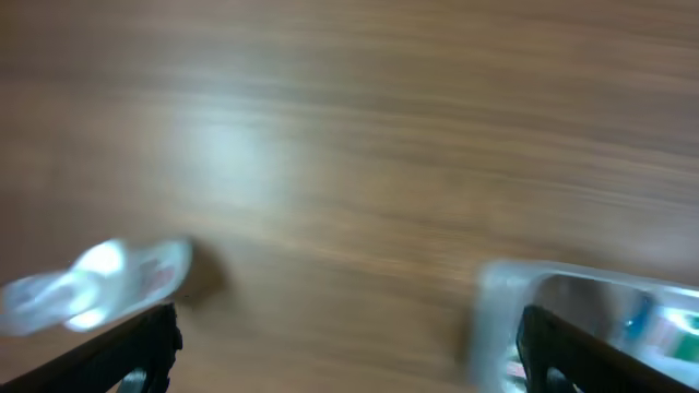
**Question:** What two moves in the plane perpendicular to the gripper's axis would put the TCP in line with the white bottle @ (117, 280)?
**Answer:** 15.6 cm to the left, 8.2 cm down

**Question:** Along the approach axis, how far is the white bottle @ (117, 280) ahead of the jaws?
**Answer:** 11.6 cm

